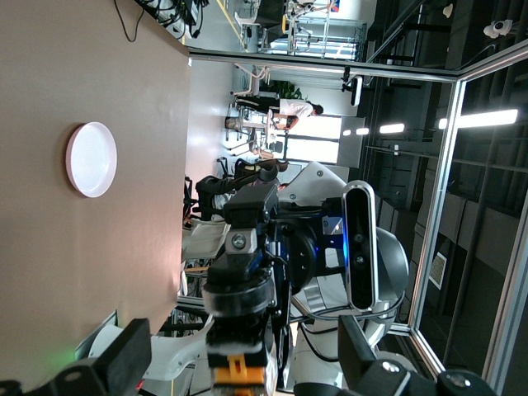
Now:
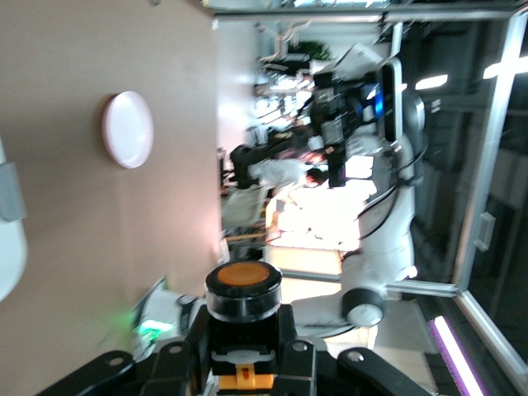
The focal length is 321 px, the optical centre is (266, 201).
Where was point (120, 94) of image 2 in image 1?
[87, 124]
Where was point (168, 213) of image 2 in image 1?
[127, 244]
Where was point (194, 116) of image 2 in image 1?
[162, 148]
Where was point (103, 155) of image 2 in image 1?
[63, 183]
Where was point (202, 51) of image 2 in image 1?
[175, 86]
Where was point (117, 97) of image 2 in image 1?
[83, 127]
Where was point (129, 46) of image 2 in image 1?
[100, 78]
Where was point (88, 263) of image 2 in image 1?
[33, 296]
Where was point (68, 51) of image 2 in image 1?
[36, 80]
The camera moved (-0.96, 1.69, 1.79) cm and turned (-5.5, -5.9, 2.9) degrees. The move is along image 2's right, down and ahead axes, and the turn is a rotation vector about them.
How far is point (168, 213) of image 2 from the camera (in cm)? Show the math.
In image 1: (127, 244)
Lens distortion: small
Corrected for the turn = (127, 244) rotated by (5.5, 5.9, -2.9) degrees = (167, 218)
Parallax in y = 218 − 213 = 5 px, too small to triangulate
Depth by eye ≈ 105.9 cm
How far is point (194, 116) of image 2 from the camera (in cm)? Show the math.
In image 1: (162, 148)
Lens distortion: small
Corrected for the turn = (162, 148) rotated by (5.5, 5.9, -2.9) degrees = (193, 122)
Parallax in y = 122 − 116 = 6 px, too small to triangulate
Depth by eye ≈ 121.8 cm
